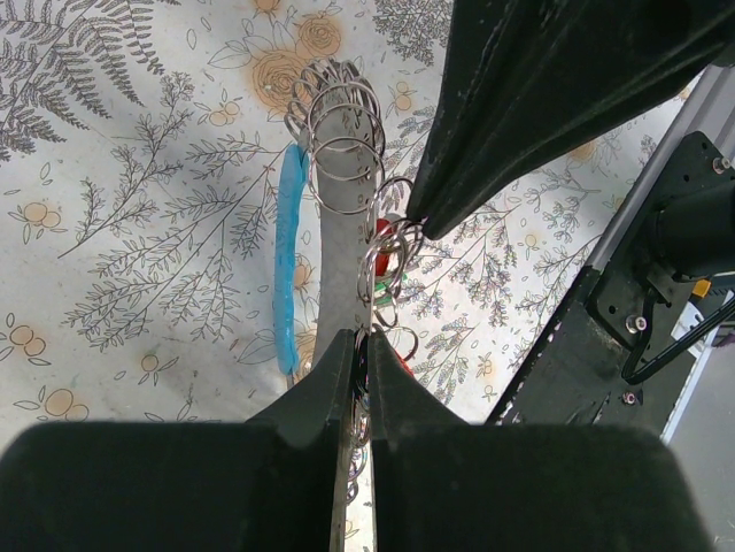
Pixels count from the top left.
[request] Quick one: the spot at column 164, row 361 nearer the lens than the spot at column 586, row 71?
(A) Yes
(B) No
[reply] (B)
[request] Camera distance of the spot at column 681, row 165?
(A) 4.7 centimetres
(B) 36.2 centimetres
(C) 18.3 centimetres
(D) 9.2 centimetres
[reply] (B)
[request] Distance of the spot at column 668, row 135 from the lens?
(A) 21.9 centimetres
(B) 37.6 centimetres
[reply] (B)
